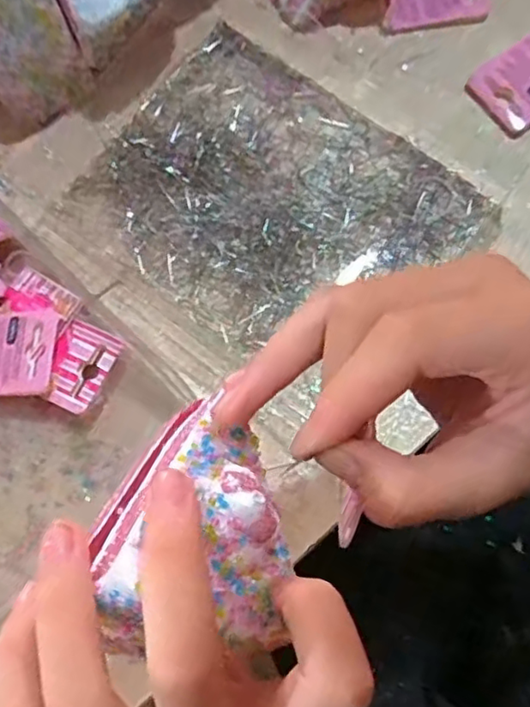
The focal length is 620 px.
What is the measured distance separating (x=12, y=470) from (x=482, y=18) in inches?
14.50

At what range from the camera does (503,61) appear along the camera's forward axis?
0.370 m

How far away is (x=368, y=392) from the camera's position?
0.166 meters

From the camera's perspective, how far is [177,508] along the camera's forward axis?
6.16 inches

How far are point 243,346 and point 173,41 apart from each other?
0.646ft

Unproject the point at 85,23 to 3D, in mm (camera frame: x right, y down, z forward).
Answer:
(-91, -165, 346)

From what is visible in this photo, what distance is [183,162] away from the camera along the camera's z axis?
1.198 feet

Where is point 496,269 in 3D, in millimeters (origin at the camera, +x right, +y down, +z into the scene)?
(68, -23, 184)

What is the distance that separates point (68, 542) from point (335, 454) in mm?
76

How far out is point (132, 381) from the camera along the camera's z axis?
33.1cm

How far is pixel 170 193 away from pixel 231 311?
7.7 cm

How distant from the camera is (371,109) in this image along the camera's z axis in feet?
1.223

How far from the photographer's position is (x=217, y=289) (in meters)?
0.344

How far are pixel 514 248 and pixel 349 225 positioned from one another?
9.1 cm

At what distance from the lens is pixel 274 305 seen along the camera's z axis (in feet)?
1.113

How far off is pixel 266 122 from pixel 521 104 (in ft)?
0.473

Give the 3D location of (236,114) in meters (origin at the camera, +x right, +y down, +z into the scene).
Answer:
(-0.016, -0.133, 0.376)

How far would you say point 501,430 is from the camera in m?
0.181
